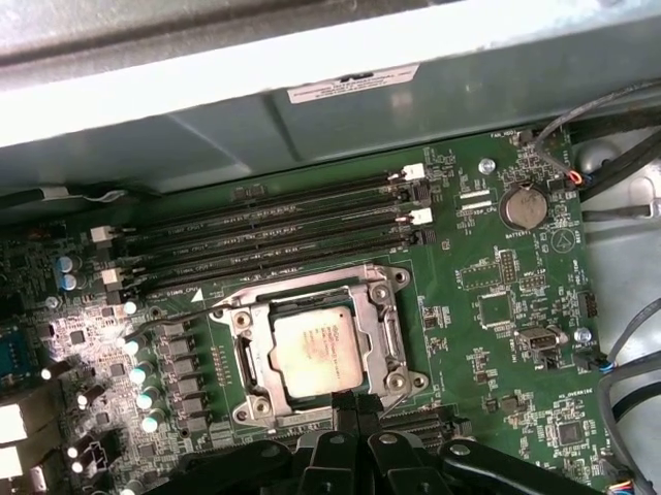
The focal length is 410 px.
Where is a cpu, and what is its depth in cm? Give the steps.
Location: (318, 352)
Edge pixels: (271, 361), (358, 344)
Apparent size = √((358 − 271)² + (361 − 344)²) = 89 px
Real size ≈ 4.4 cm
Depth = focal length × real size / apparent size = 410 × 4.4 / 89 = 20.3 cm
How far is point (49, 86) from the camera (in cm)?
5.4
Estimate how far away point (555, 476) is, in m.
0.092
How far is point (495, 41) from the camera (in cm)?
5.6
